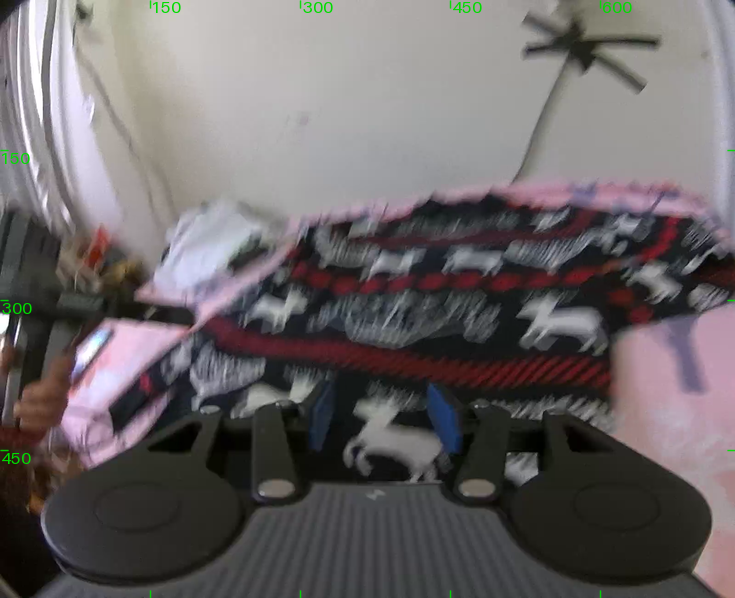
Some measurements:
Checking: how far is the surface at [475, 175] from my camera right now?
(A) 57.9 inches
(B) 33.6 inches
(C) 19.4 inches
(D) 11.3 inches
(C) 19.4 inches
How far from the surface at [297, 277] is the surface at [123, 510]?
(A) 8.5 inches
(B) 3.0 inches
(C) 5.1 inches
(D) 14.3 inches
(D) 14.3 inches
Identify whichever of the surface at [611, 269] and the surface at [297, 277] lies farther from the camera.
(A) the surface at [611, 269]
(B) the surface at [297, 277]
(B) the surface at [297, 277]
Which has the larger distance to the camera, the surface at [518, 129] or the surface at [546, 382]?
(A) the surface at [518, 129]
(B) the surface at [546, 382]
(A) the surface at [518, 129]
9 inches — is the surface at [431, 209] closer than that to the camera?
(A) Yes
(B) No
(B) No
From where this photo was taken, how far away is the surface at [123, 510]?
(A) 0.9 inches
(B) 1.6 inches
(B) 1.6 inches
